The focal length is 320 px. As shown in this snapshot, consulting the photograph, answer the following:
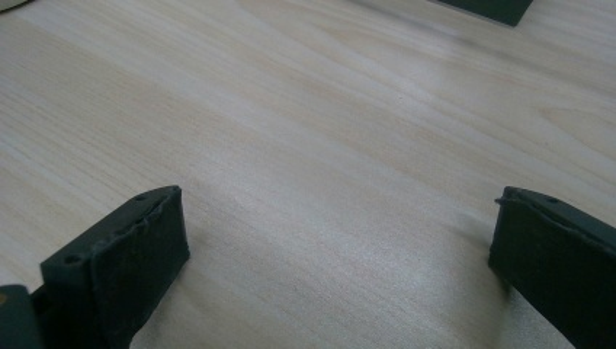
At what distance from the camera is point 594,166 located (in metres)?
0.111

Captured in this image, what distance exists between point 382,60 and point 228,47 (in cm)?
6.7

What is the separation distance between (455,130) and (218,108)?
0.299 ft

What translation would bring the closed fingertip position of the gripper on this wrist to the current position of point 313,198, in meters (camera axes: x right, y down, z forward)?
(-0.007, 0.002, -0.005)

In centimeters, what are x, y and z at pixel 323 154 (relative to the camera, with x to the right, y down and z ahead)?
(0.6, -0.7, 11.4)

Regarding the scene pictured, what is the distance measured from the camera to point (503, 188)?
10.8 centimetres

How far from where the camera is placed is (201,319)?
9.0cm

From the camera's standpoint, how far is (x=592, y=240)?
0.191ft

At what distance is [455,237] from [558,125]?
65 mm

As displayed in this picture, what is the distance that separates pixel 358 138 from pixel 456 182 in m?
0.038

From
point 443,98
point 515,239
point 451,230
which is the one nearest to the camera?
point 515,239

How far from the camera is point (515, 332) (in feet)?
0.288

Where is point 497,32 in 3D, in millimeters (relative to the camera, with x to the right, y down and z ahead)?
(86, -64, 142)

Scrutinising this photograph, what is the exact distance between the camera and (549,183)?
10.9 centimetres

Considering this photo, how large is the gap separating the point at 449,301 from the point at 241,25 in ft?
0.452

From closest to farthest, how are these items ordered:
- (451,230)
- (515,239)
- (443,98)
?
(515,239) < (451,230) < (443,98)

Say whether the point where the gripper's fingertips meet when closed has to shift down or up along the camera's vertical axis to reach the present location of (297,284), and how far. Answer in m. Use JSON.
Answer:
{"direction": "down", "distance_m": 0.026}

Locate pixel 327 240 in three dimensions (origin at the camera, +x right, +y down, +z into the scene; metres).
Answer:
(0.006, 0.021, 0.101)

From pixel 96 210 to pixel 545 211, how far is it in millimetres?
127

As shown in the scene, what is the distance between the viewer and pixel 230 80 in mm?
129

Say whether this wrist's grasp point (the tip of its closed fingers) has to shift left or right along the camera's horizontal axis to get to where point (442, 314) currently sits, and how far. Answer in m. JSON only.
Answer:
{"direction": "right", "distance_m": 0.030}

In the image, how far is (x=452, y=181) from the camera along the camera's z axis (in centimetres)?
11.0

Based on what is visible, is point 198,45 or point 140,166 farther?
point 198,45

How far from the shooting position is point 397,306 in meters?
0.092

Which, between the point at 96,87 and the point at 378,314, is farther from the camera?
the point at 96,87

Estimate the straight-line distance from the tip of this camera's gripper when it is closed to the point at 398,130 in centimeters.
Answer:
3.5
